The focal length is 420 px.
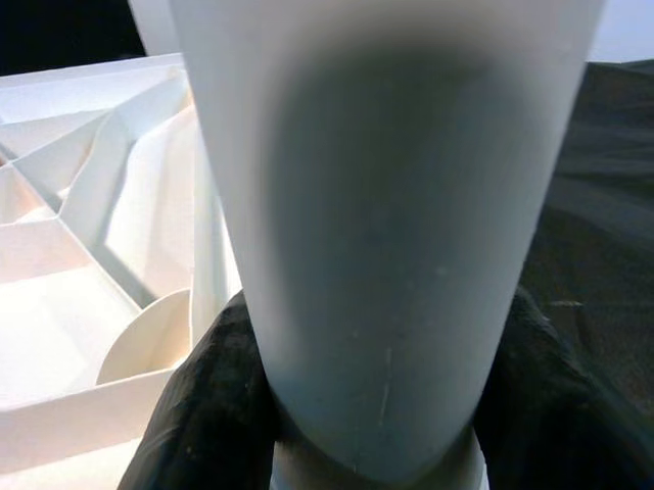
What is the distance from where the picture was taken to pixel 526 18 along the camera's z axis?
38 millimetres

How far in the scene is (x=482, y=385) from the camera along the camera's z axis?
0.198ft

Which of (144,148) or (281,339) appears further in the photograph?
(144,148)

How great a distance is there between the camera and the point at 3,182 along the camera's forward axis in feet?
0.81

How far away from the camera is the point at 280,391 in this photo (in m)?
0.06

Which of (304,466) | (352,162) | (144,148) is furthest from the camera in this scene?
(144,148)

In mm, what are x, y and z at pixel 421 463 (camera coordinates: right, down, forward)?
(14, 33, 61)

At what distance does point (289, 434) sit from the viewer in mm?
65

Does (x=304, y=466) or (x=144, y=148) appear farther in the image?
(x=144, y=148)

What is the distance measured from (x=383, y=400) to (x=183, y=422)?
0.03 meters

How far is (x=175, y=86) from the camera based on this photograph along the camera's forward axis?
0.36 m

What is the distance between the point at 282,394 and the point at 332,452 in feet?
0.04

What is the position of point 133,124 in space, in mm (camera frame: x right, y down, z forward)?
(-157, -94, 334)

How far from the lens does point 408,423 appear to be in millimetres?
56

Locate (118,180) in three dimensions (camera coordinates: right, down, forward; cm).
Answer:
(-14.0, -4.0, 27.4)

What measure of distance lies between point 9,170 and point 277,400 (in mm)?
280

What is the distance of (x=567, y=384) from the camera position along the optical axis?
0.186ft

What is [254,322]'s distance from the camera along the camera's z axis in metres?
0.06

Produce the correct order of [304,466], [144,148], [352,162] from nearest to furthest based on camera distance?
[352,162] → [304,466] → [144,148]

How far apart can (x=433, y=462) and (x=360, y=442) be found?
13 millimetres
